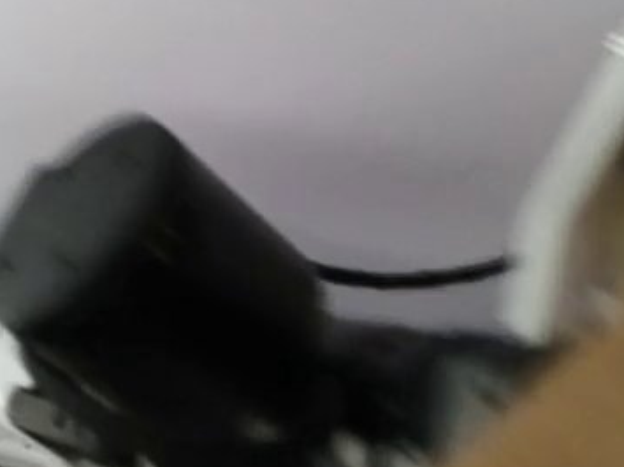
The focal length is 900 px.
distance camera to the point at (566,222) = 6.6 inches
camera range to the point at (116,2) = 20.5 inches
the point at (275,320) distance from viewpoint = 7.6 inches
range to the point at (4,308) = 7.0 inches
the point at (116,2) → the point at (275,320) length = 15.0 inches
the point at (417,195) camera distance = 23.1 inches
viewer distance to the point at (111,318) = 6.7 inches
